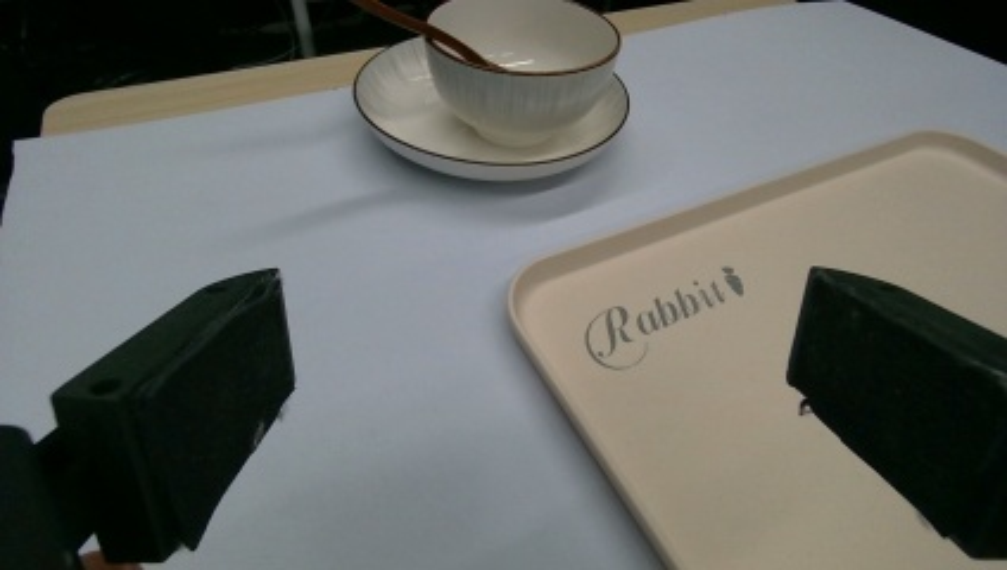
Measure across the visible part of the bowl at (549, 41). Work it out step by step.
Real size: about 10.2 cm
Opposite edges: (431, 73), (611, 73)
Apparent size = 611 - 431 = 180 px
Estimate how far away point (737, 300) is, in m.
0.263
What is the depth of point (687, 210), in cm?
29.2
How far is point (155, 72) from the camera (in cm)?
161.1
